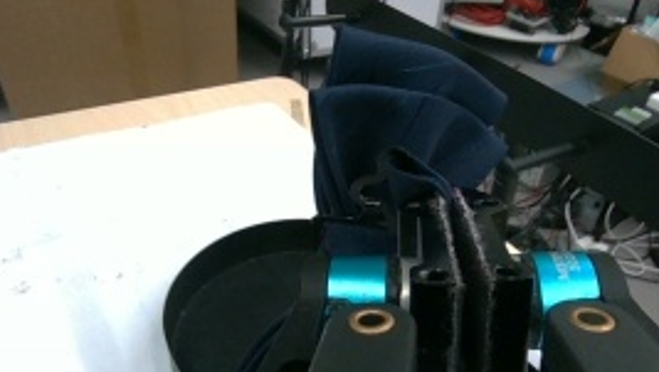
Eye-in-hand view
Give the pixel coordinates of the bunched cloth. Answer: x=401, y=107
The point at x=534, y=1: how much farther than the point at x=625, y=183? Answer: The point at x=534, y=1 is farther by 261.7 centimeters.
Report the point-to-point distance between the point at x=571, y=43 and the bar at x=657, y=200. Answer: About 324.4 centimeters.
